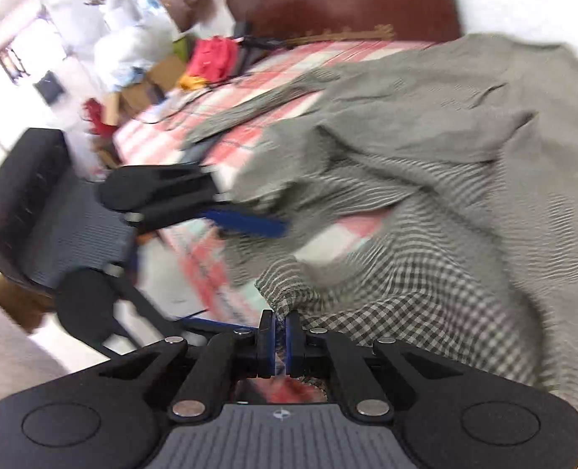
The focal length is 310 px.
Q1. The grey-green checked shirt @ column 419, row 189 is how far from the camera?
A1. 23.9 cm

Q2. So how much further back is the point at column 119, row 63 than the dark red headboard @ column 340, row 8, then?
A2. 49.6 cm

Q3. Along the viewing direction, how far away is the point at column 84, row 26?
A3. 140.8 cm

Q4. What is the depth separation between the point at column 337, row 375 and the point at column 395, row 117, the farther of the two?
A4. 21.0 cm

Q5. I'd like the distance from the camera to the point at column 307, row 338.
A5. 9.4 cm

